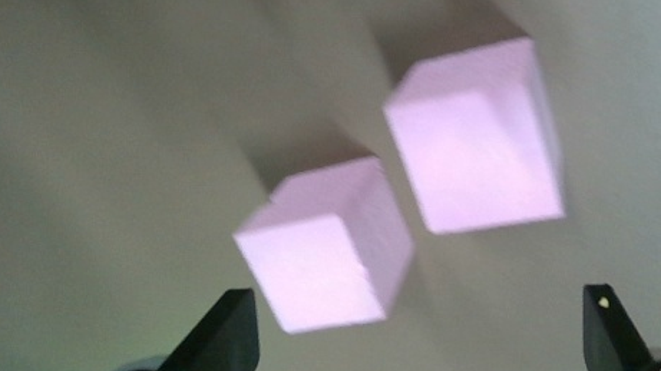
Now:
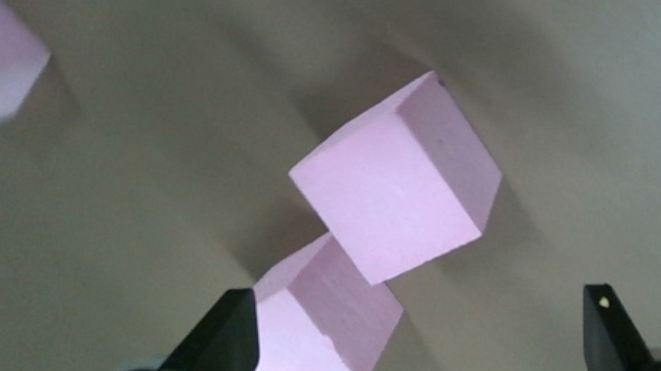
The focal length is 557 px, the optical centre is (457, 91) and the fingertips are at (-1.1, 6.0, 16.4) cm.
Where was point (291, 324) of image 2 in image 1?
[329, 248]
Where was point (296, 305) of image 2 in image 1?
[341, 232]
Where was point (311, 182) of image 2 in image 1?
[408, 124]
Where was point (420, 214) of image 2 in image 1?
[509, 182]
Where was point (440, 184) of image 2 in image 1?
[539, 160]
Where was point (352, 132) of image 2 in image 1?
[465, 86]
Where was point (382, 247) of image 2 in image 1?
[457, 201]
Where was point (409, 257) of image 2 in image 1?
[479, 215]
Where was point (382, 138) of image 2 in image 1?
[496, 101]
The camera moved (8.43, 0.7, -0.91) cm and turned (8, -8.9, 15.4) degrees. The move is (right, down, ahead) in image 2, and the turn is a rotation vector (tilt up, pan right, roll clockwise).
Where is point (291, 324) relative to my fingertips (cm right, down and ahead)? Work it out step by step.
Match in image 1: (329, 248)
Lens distortion: small
Corrected for the turn = (329, 248) rotated by (-8, 8.9, -15.4) degrees = (470, 350)
Parallax in x = 470 − 291 = 179 px
Pixels from centre = 470 − 457 = 13 px
Depth = (focal length × move right − pixels from centre × move ahead) / parallax = (557 × 8.43 − 13 × (-0.91)) / 179 = (4695.51 − (-11.83)) / 179 = 4707.34 / 179 = 26.3 cm
Right of the camera = (x − centre x) × depth / focal length = (291 − 457) × 26.3 / 557 = -7.8 cm
Down from the camera = (y − centre y) × depth / focal length = (324 − 91) × 26.3 / 557 = 11.0 cm
From the fingertips = (right, down, depth) − fingertips = (-7.8, 11.0, 26.3) − (-1.1, 6.0, 16.4) = (-6.7, 5.0, 9.9) cm
Between the fingers? no
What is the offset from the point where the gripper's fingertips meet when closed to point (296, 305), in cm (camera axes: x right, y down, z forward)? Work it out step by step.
Match in image 1: (341, 232)
Lens distortion: small
Corrected for the turn = (341, 232) rotated by (-8, 8.9, -15.4) degrees = (478, 330)
Parallax in x = 478 − 296 = 182 px
Pixels from centre = 478 − 457 = 21 px
Depth = (focal length × move right − pixels from centre × move ahead) / parallax = (557 × 8.43 − 21 × (-0.91)) / 182 = (4695.51 − (-19.11)) / 182 = 4714.62 / 182 = 25.9 cm
Right of the camera ≈ -7.6 cm
Down from the camera ≈ 10.1 cm
From the fingertips = (right, down, depth) − fingertips = (-7.6, 10.1, 25.9) − (-1.1, 6.0, 16.4) = (-6.5, 4.1, 9.5) cm
Between the fingers? no
